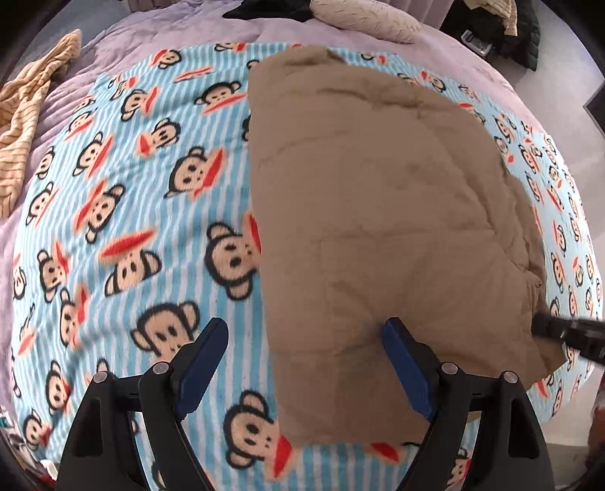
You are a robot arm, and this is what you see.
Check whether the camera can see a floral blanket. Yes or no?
No
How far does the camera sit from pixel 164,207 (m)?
I'd estimate 0.22 m.
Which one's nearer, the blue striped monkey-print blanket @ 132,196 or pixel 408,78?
That would be the blue striped monkey-print blanket @ 132,196.
